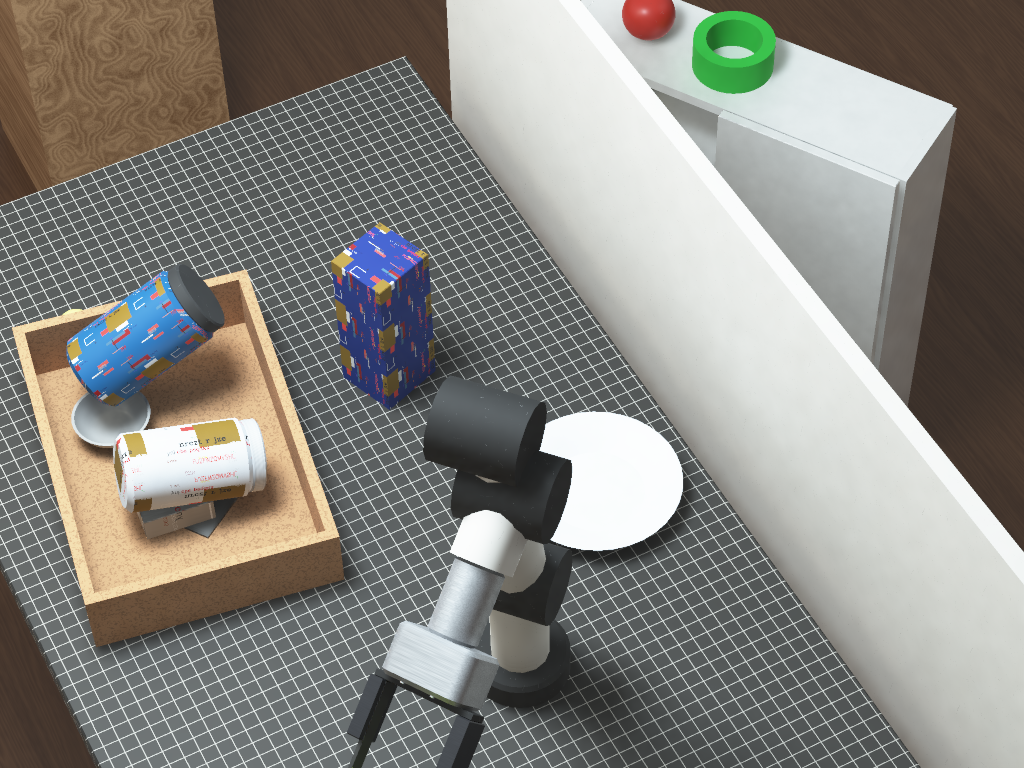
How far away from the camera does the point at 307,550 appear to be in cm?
256.3

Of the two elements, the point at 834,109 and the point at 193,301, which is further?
the point at 834,109

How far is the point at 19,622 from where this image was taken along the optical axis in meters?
3.700

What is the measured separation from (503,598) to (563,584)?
0.067m

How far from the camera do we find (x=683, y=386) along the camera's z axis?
285.3 cm

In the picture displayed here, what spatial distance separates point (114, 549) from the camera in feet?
8.678

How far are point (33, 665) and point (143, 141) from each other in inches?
36.24

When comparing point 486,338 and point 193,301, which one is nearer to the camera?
point 193,301

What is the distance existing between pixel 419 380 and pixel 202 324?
0.257 m

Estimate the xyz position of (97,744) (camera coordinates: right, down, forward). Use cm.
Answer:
(-40.6, 35.3, 250.0)

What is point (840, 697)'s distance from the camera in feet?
8.269

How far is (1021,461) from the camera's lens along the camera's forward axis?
12.650 feet

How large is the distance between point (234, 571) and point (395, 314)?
32.2 centimetres

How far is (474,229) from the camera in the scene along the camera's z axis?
2.927m

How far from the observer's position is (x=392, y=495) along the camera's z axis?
2.687 metres

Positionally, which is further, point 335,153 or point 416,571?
point 335,153

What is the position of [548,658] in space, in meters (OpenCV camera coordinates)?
(0.036, 0.270, 2.513)
